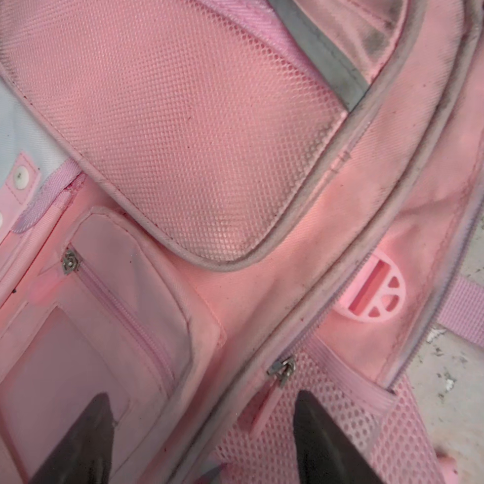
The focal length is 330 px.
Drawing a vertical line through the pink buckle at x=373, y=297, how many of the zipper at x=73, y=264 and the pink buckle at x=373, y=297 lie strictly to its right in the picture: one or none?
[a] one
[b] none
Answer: b
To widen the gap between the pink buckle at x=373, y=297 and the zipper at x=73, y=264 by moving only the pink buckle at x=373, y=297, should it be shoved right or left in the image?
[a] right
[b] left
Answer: a
